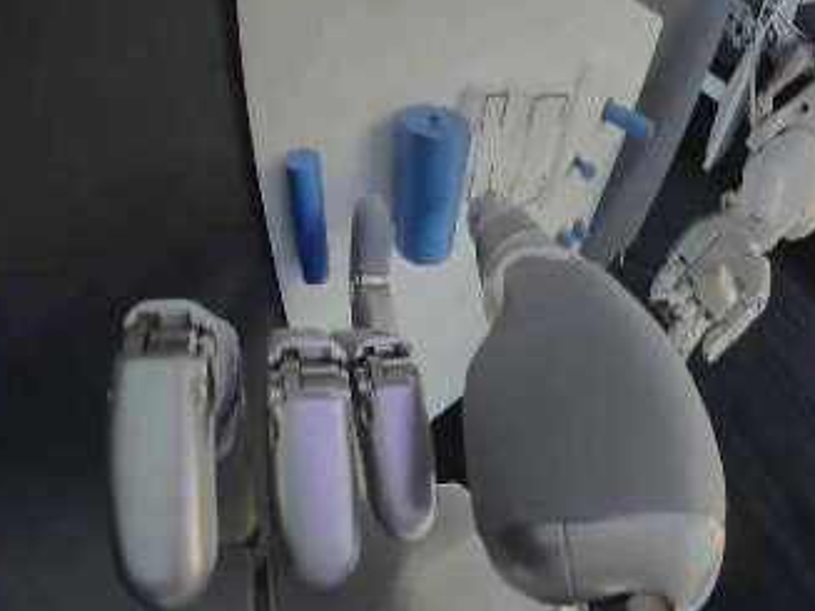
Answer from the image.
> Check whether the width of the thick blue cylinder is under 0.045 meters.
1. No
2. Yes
2
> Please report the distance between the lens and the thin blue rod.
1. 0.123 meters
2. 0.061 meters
1
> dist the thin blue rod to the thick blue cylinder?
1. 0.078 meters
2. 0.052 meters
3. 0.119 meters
2
